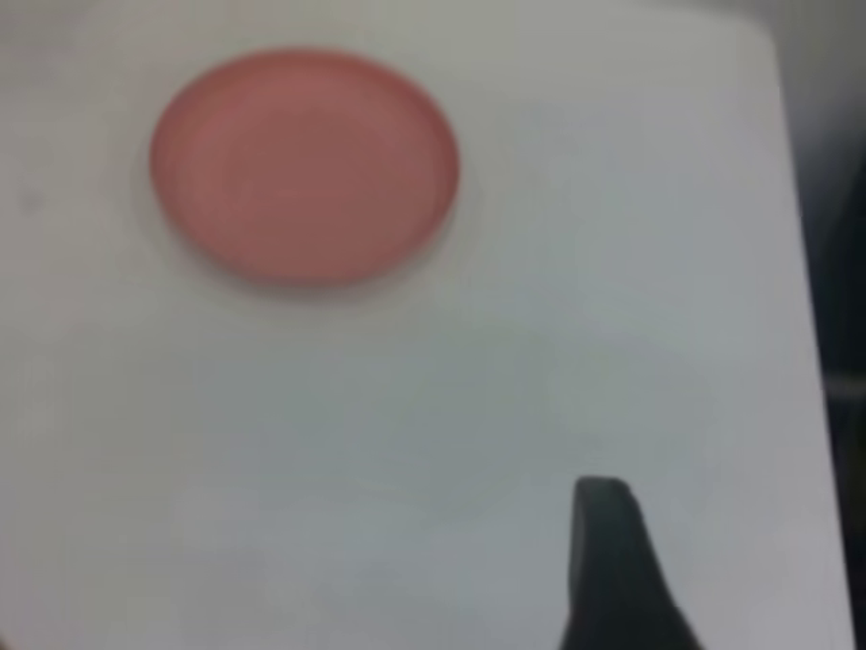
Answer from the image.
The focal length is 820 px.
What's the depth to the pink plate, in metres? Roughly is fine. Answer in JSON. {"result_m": 0.57}
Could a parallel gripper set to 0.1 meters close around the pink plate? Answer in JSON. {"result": false}
